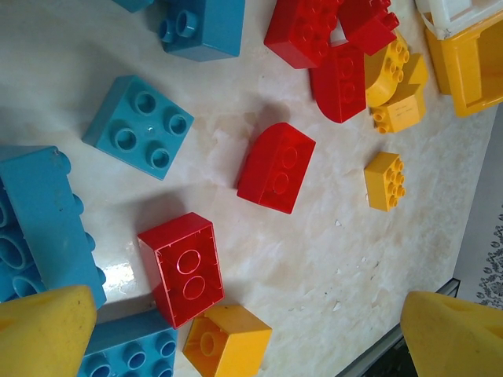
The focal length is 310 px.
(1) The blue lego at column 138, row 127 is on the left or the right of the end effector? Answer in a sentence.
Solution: Pretty sure it's left.
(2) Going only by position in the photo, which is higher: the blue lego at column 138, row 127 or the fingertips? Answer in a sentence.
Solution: In the photo, the blue lego at column 138, row 127 appears higher than the fingertips.
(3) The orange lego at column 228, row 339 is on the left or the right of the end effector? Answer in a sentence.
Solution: Pretty sure it's left.
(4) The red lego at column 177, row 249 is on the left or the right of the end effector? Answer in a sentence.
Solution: Pretty sure it's left.
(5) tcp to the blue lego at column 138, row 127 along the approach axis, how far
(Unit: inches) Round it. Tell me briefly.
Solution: About 2 in along the axis.
